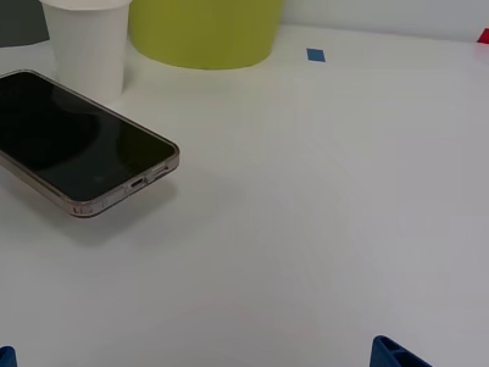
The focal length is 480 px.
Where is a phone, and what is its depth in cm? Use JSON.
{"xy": [83, 157], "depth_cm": 27.2}
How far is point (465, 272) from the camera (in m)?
0.276
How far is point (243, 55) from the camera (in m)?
0.485
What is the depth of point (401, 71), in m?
0.515
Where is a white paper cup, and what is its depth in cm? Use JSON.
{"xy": [87, 33], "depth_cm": 35.6}
